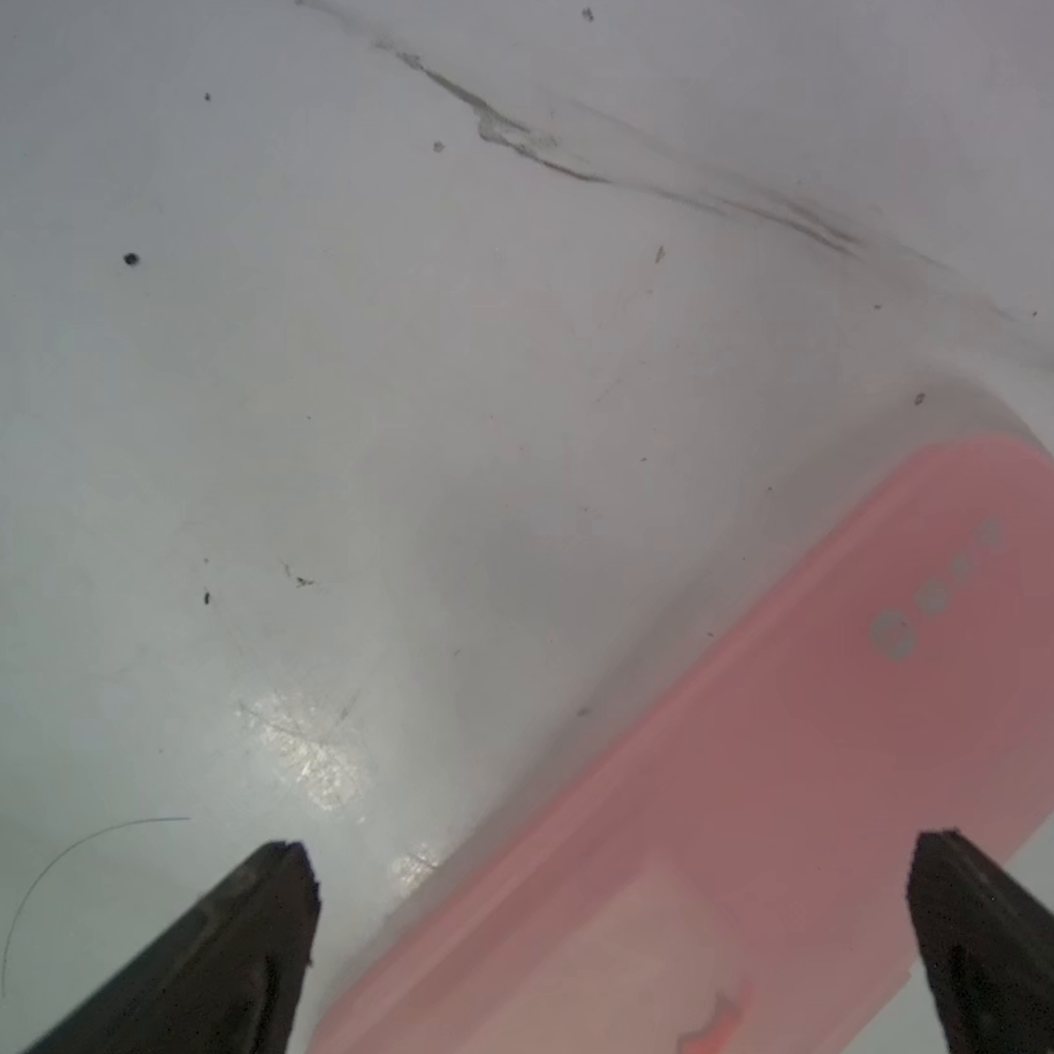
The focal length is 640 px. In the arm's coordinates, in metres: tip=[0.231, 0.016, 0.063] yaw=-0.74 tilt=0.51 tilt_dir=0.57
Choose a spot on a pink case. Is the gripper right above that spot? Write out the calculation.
Pink case: at (686, 928)
Spot straight below the gripper: (555, 741)
Offset right in the image ≈ 0.030 m
Offset up in the image ≈ -0.040 m
Image right, in the arm's axes = (cos(yaw), sin(yaw)) = (cos(-0.74), sin(-0.74)) = (0.738, -0.674)
Image up, in the arm's axes = (-sin(yaw), cos(yaw)) = (0.674, 0.738)
Move = offset right × image right + offset up × image up = 0.030 × (0.738, -0.674) + (-0.040) × (0.674, 0.738) = (-0.005, -0.050) m
Target = tip + move = (0.231, 0.016) + (-0.005, -0.050) = (0.226, -0.034) m
Length of the move = √((-0.005)² + (-0.050)²) = 0.050 m
Lined up (within 0.02 m)? 0.050 ≥ 0.02, so no
